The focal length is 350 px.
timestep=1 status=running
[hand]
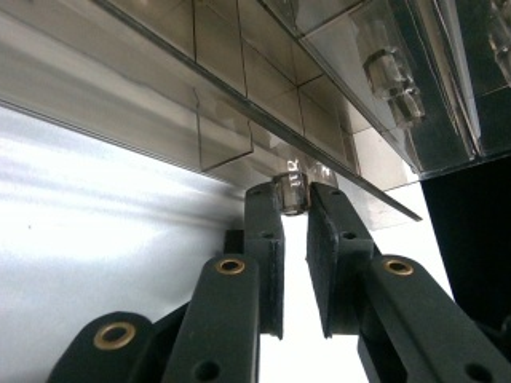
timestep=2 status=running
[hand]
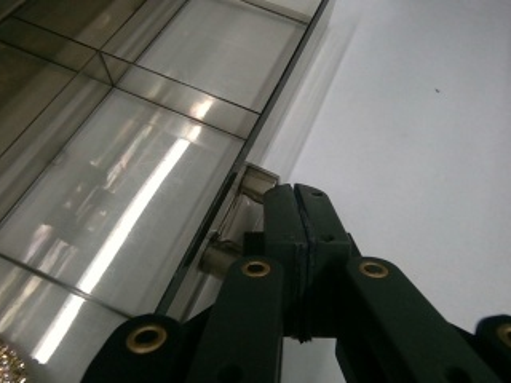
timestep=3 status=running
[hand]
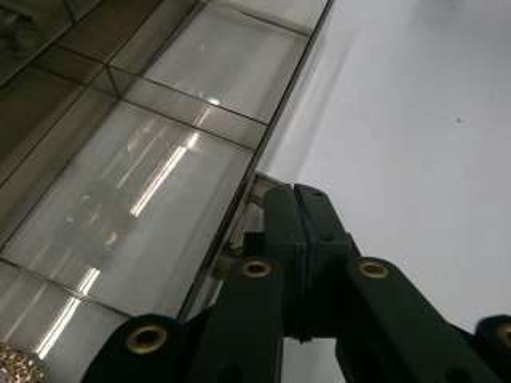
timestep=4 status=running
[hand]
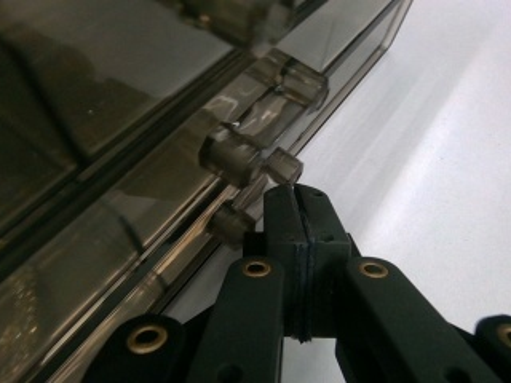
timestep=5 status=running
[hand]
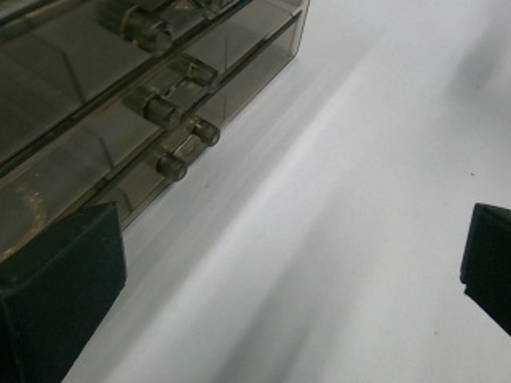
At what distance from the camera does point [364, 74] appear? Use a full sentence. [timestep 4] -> Point [364, 74] appears at a camera distance of 16.1 centimetres.
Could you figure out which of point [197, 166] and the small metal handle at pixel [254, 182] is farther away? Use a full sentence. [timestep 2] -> Checking point [197, 166] against the small metal handle at pixel [254, 182], the farther from the camera turns out to be point [197, 166].
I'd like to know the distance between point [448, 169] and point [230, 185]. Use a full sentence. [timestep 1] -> The 3D distance between point [448, 169] and point [230, 185] comes to 14.9 centimetres.
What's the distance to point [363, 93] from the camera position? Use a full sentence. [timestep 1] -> Measured from the camera, point [363, 93] is 9.5 centimetres away.
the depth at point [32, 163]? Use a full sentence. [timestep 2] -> The depth of point [32, 163] is 12.5 centimetres.
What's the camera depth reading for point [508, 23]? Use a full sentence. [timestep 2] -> Point [508, 23] is at a depth of 17.4 centimetres.
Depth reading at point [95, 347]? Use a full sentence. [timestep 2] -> In camera coordinates, point [95, 347] has a depth of 10.0 centimetres.
